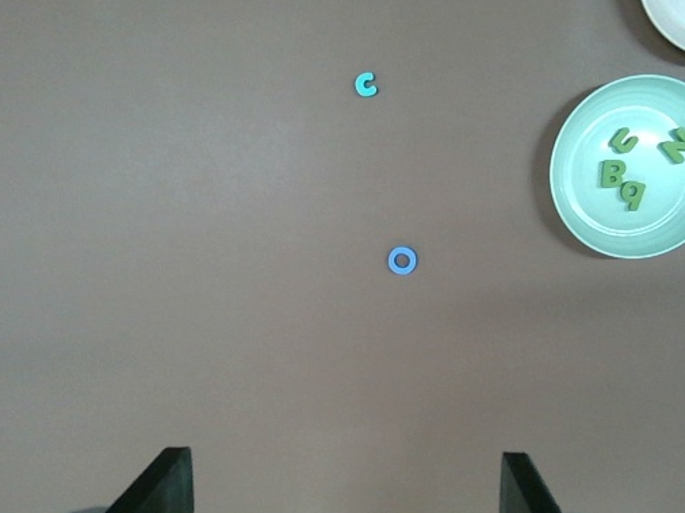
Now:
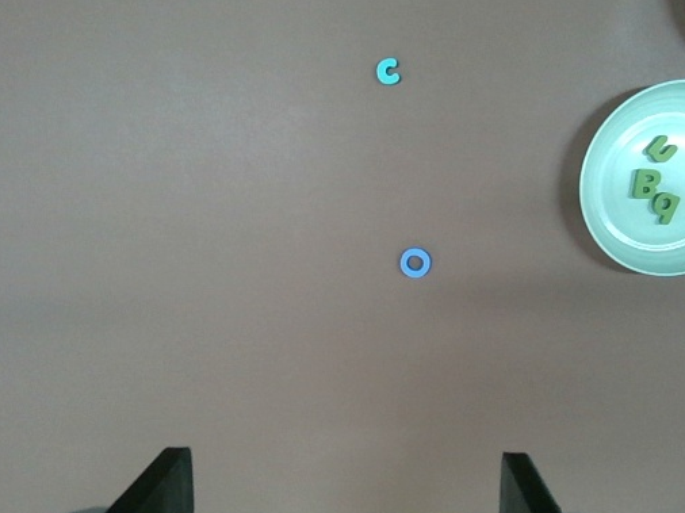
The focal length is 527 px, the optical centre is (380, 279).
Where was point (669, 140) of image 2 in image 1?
[630, 131]
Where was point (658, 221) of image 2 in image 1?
[627, 208]
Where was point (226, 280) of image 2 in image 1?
[226, 288]
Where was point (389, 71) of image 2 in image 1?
[366, 84]
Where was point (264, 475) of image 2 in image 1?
[271, 475]
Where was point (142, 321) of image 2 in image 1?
[149, 331]
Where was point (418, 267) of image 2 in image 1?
[406, 264]
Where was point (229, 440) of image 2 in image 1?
[236, 442]
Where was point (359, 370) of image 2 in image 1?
[356, 366]
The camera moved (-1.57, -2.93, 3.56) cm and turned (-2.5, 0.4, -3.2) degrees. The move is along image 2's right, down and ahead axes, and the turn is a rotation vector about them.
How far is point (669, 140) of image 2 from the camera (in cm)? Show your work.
In image 1: (630, 131)
Lens distortion: small
Without the rotation = (630, 131) rotated by (2.5, -0.4, 3.2) degrees = (637, 121)
Shift in x = 637 - 669 = -32 px
Pixels from centre = 637 - 380 = 257 px
Depth = (focal length * move right - pixels from centre * move ahead) / shift = (527 * (-1.57) - 257 * 3.56) / (-32) = (-827.39 - 914.92) / (-32) = -1742.31 / (-32) = 54.4 cm
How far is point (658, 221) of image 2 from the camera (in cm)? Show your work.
In image 1: (627, 208)
Lens distortion: small
Without the rotation = (627, 208) rotated by (2.5, -0.4, 3.2) degrees = (628, 199)
Shift in x = 628 - 658 = -30 px
Pixels from centre = 628 - 380 = 248 px
Depth = (focal length * move right - pixels from centre * move ahead) / shift = (527 * (-1.57) - 248 * 3.56) / (-30) = (-827.39 - 882.88) / (-30) = -1710.27 / (-30) = 57.0 cm
